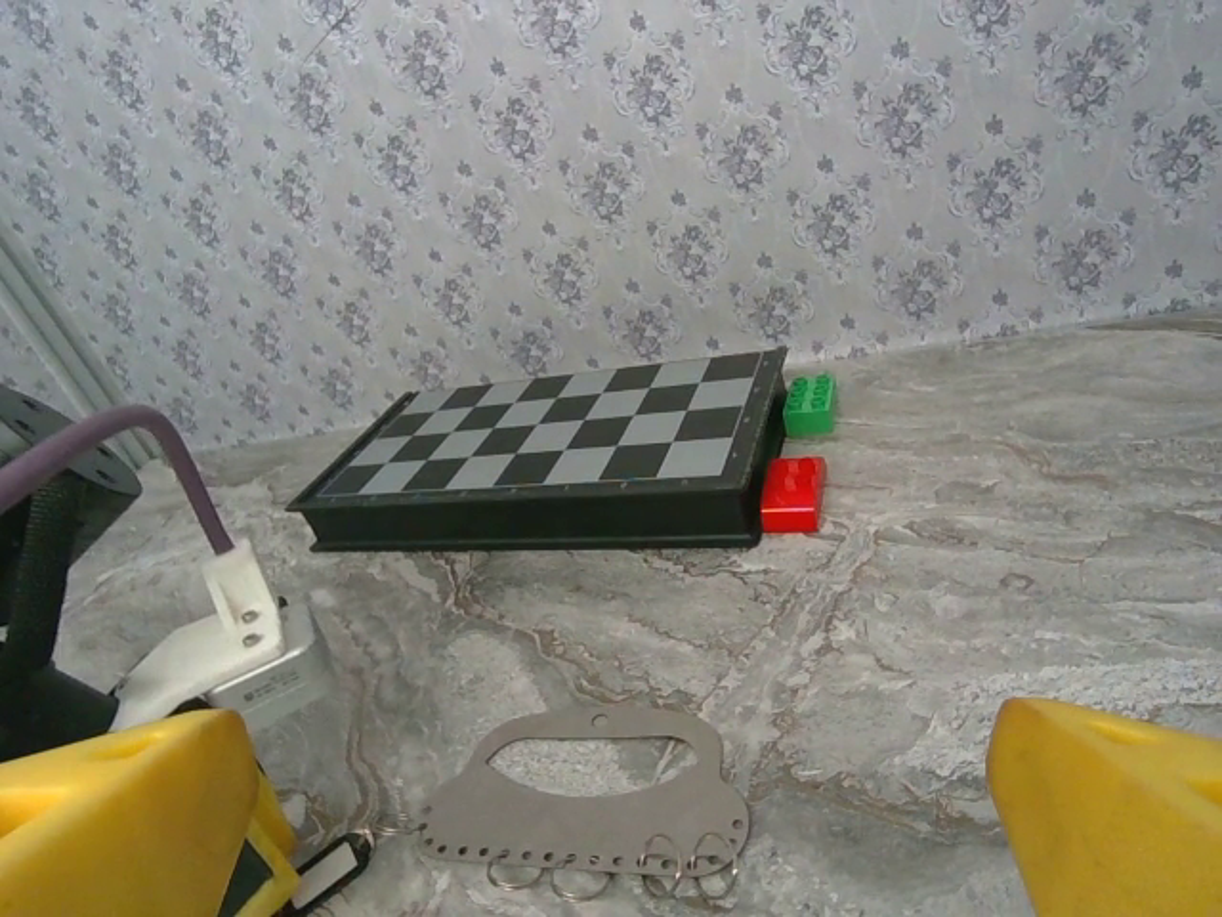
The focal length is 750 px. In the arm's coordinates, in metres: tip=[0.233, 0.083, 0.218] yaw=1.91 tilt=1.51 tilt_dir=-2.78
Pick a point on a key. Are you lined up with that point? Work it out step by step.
Key: pixel (329, 875)
Where the gripper would land if lowered vertically: below the image
Error right in the image: about -0.193 m
Error up in the image: about 0.133 m
Image right, in the arm's axes = (cos(yaw), sin(yaw)) = (cos(1.91), sin(1.91)) = (-0.333, 0.943)
Image up, in the arm's axes = (-sin(yaw), cos(yaw)) = (-0.943, -0.333)
Move = error right * image right + error up * image up = -0.193 * (-0.333, 0.943) + 0.133 * (-0.943, -0.333) = (-0.061, -0.226) m
Goal = tip + move = (0.233, 0.083) + (-0.061, -0.226) = (0.172, -0.143) m
Distance to move = sqrt((-0.061)^2 + (-0.226)^2) = 0.234 m
Lined up (within 0.02 m)? 0.234 >= 0.02, so no
